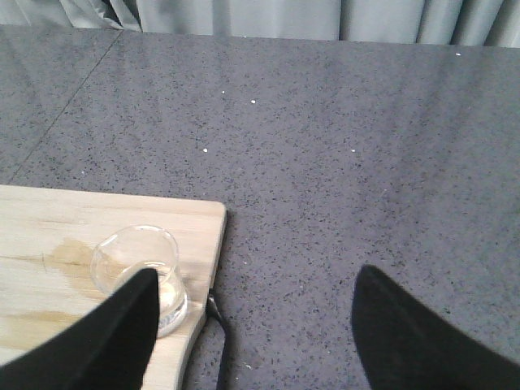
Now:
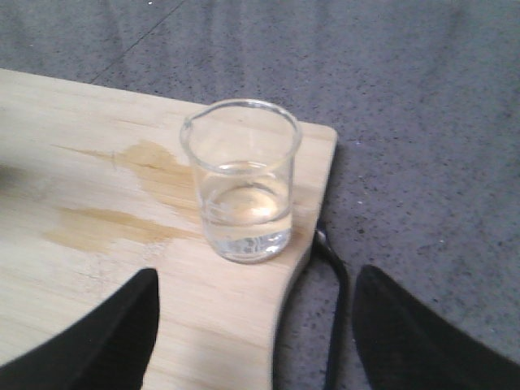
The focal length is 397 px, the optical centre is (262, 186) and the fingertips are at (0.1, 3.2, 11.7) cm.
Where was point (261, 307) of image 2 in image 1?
[166, 372]
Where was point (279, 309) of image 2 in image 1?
[180, 370]
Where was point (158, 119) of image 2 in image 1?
[78, 214]
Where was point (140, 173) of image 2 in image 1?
[67, 271]
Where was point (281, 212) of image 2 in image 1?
[176, 300]
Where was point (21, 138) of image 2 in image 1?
out of view
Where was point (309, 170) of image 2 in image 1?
[203, 246]
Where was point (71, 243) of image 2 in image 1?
[17, 345]
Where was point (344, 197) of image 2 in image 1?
[233, 260]
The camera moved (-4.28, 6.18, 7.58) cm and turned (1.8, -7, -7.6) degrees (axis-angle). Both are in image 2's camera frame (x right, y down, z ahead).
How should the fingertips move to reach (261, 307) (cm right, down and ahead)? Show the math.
Match in image 1: (166, 372)
Lens distortion: small
Without the rotation = (166, 372) rotated by (-1.8, 7, 7.6) degrees = (191, 371)
Disparity in x = 191 - 261 = -70 px
Pixels from centre = 191 - 262 = -71 px
Depth = (focal length * move right - pixels from centre * move ahead) / disparity = (397 * (-4.28) - (-71) * 7.58) / (-70) = (-1699.16 - (-538.18)) / (-70) = -1160.98 / (-70) = 16.6 cm
Right of the camera = (x - centre x) * depth / focal length = (261 - 262) * 16.6 / 397 = 0.0 cm
Down from the camera = (y - centre y) * depth / focal length = (307 - 186) * 16.6 / 397 = 5.1 cm
Offset = (right, down, depth) - fingertips = (0.0, 5.1, 16.6) - (0.1, 3.2, 11.7) = (-0.1, 1.9, 4.9) cm
Would closing now pinch that exact spot? no
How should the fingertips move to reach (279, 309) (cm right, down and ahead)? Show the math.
Match in image 1: (180, 370)
Lens distortion: small
Without the rotation = (180, 370) rotated by (-1.8, 7, 7.6) degrees = (205, 372)
Disparity in x = 205 - 279 = -74 px
Pixels from centre = 205 - 262 = -57 px
Depth = (focal length * move right - pixels from centre * move ahead) / disparity = (397 * (-4.28) - (-57) * 7.58) / (-74) = (-1699.16 - (-432.06)) / (-74) = -1267.1 / (-74) = 17.1 cm
Right of the camera = (x - centre x) * depth / focal length = (279 - 262) * 17.1 / 397 = 0.7 cm
Down from the camera = (y - centre y) * depth / focal length = (309 - 186) * 17.1 / 397 = 5.3 cm
Offset = (right, down, depth) - fingertips = (0.7, 5.3, 17.1) - (0.1, 3.2, 11.7) = (0.6, 2.1, 5.4) cm
Would closing now pinch that exact spot? no
